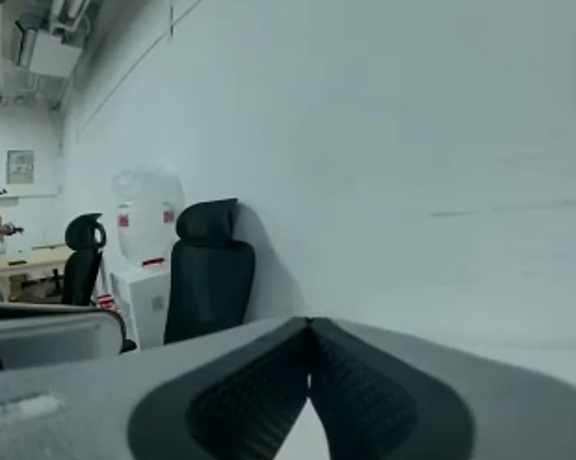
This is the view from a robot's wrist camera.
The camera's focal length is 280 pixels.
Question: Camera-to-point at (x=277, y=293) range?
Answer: 974 mm

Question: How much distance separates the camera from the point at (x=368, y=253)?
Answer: 732 mm

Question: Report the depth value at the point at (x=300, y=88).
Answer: 796 mm

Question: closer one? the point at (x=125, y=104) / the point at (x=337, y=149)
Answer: The point at (x=337, y=149)

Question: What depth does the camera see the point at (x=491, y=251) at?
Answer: 534 mm

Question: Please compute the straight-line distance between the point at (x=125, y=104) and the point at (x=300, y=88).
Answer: 1621 mm

